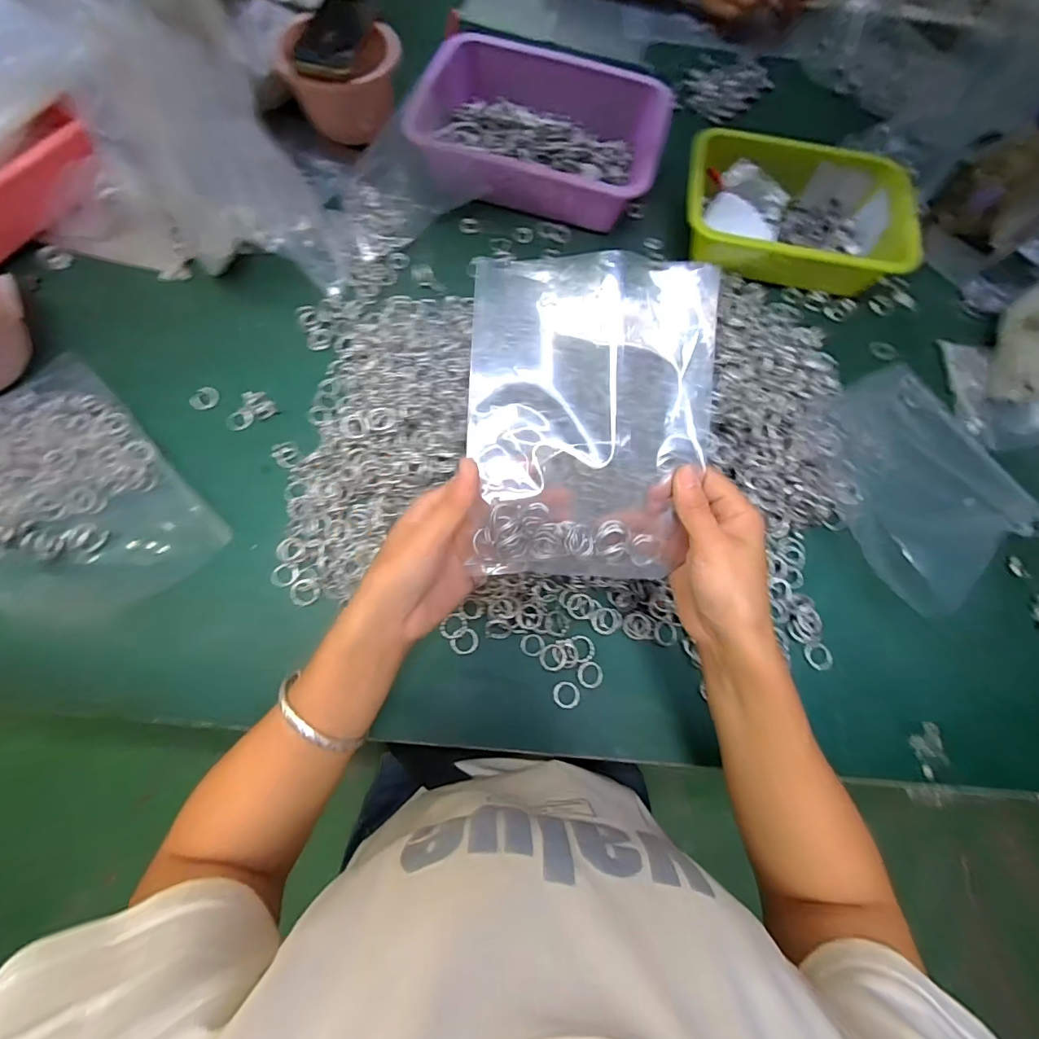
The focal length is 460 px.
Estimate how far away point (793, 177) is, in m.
0.544
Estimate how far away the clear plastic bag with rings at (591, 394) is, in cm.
27.9
